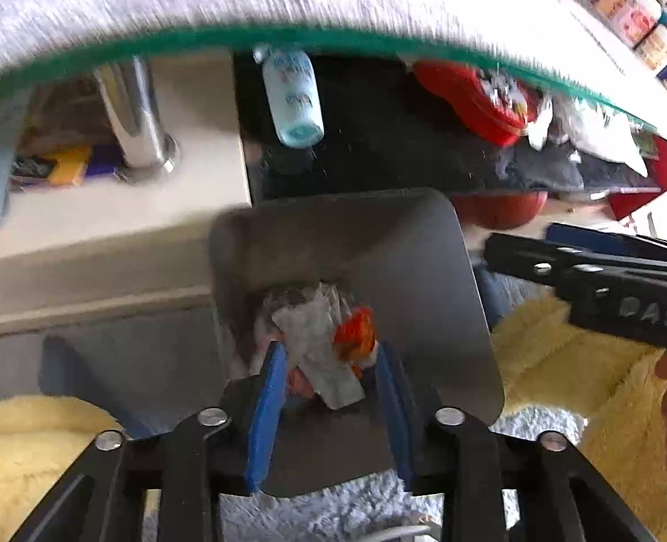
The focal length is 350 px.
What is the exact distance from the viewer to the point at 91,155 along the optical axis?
0.22 metres

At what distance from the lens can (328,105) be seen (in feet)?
1.02

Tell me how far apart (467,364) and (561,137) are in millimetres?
359

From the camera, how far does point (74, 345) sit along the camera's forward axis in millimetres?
356

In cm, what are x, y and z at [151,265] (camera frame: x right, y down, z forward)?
(-16.1, -0.4, 28.2)

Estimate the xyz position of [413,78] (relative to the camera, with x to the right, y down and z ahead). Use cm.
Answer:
(9.4, -22.5, 36.0)

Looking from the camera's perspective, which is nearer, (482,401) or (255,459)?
(255,459)

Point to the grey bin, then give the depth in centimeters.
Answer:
(469,296), 25.5 centimeters

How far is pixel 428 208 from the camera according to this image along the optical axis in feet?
0.88

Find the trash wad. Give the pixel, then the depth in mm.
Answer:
(310, 329), 220 mm

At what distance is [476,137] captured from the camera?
13.98 inches

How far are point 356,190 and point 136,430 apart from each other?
0.38 metres

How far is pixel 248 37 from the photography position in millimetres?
94

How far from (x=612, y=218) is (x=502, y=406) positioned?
2.551 ft

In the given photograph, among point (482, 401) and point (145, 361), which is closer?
point (482, 401)

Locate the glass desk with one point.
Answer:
(274,35)

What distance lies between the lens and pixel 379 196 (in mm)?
260

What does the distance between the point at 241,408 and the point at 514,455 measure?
0.230ft

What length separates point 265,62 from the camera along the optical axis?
274mm

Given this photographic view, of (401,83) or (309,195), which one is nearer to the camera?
(309,195)
